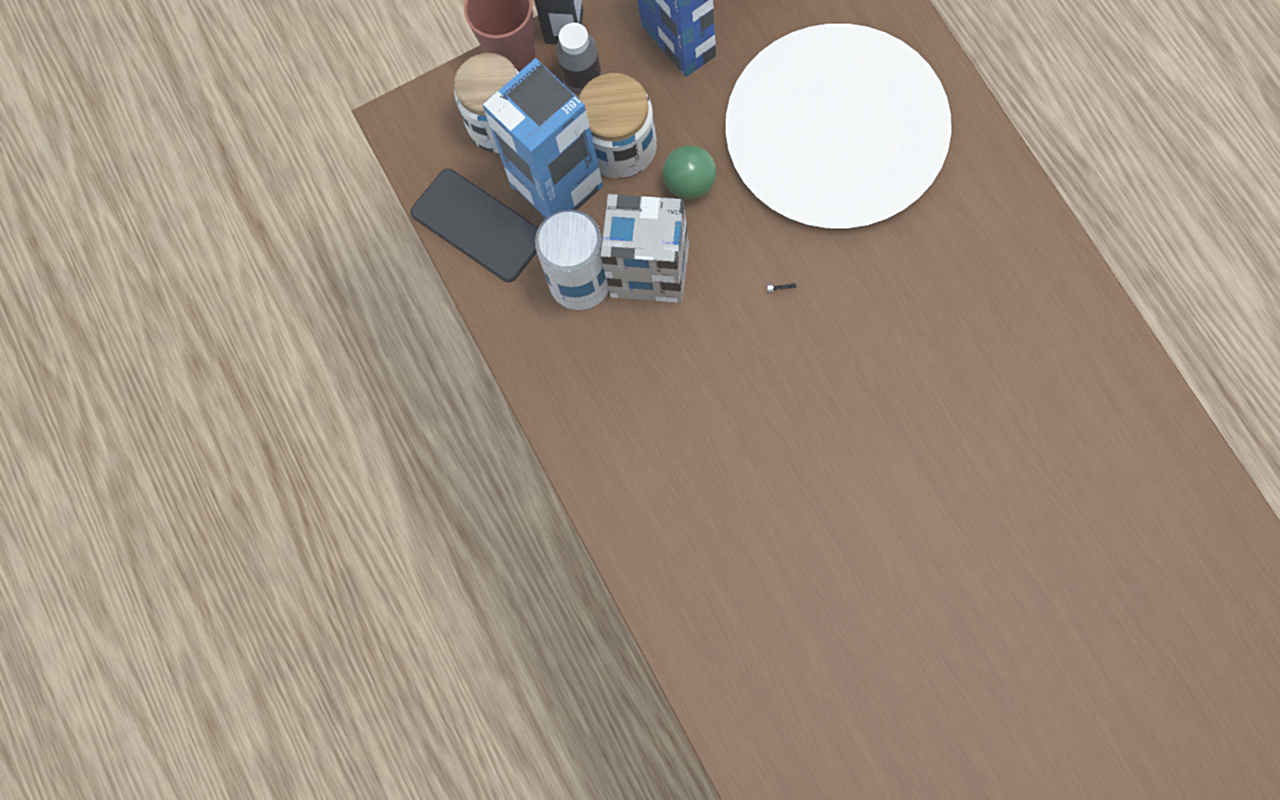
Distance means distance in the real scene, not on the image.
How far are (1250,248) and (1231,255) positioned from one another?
2.9cm

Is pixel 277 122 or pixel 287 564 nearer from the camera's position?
pixel 287 564

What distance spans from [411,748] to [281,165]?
0.89m

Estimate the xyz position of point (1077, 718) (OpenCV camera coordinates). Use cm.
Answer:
(42.1, 30.7, 164.1)

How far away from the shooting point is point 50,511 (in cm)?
242.1

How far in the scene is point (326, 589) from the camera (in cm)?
236.0

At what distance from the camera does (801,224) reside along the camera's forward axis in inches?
71.12

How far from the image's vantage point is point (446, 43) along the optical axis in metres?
2.59

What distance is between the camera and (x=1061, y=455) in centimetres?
171.6

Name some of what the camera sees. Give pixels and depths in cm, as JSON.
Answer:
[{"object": "ball", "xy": [689, 172], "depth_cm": 177.4}, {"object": "plate", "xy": [838, 125], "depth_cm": 183.2}]

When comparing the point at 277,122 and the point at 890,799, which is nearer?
the point at 890,799

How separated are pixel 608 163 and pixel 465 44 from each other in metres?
0.87

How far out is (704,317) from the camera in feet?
5.86

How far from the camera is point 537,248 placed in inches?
66.58

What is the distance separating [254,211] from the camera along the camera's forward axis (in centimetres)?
253.3

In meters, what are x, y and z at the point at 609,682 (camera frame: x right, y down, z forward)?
(-0.041, 0.381, 2.296)

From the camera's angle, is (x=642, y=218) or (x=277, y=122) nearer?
(x=642, y=218)

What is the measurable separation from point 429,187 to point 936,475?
2.037 ft
